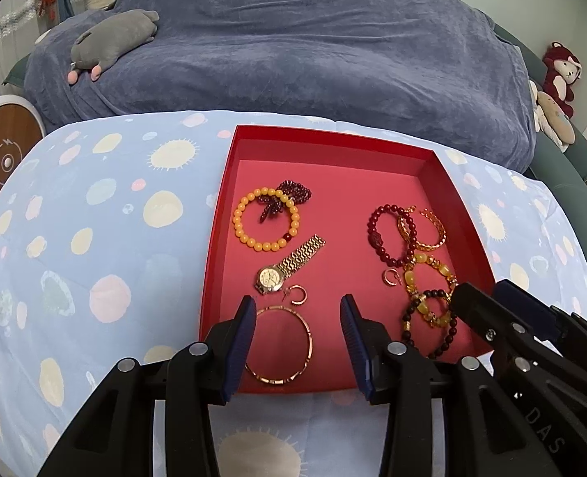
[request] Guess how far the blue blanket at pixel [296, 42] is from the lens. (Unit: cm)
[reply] 72.5 centimeters, roughly.
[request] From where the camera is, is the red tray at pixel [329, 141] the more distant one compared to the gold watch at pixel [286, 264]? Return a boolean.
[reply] true
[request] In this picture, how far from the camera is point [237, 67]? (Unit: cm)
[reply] Around 61.6 centimeters.
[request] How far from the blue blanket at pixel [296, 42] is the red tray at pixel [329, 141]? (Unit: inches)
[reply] Roughly 30.3 inches in a straight line.
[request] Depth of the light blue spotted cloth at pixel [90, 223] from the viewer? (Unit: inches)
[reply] 8.5 inches.
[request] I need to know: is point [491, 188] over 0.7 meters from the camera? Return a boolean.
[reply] false
